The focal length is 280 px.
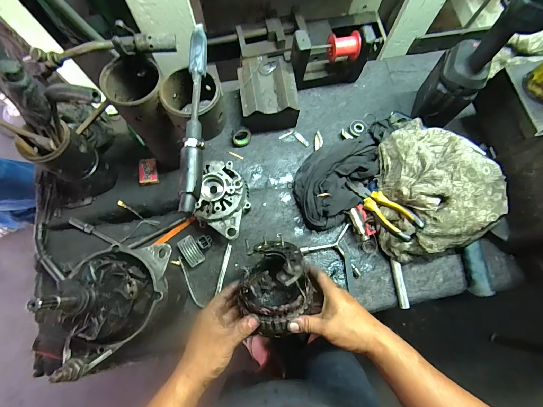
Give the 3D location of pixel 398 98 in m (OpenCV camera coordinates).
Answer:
(0.316, -0.262, 0.688)

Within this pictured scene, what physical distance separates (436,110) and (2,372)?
78.80 inches

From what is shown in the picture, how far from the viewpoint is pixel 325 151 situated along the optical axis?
577 mm

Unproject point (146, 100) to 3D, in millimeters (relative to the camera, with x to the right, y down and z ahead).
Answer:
(-183, -151, 405)

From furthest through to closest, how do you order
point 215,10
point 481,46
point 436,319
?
1. point 215,10
2. point 436,319
3. point 481,46

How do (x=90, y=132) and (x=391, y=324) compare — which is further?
(x=391, y=324)

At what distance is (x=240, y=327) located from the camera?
421 mm

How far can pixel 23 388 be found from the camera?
1.291 m

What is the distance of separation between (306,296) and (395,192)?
0.850 feet

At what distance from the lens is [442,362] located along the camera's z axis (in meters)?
1.383

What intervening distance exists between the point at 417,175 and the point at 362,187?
102mm

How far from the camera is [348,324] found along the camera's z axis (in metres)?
0.395

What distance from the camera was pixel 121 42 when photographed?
38.4cm

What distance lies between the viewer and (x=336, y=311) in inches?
16.20

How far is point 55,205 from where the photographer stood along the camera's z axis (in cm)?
59.1

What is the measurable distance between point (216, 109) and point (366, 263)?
16.50 inches

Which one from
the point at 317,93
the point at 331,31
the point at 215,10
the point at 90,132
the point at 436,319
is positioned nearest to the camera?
the point at 90,132

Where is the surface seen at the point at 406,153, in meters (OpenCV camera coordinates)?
(0.251, -0.093, 0.518)

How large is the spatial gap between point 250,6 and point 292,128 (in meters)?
1.521

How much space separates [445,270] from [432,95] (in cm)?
35.9

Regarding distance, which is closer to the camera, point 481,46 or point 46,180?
point 481,46

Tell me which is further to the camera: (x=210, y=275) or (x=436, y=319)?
(x=436, y=319)

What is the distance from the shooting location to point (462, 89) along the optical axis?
1.703ft
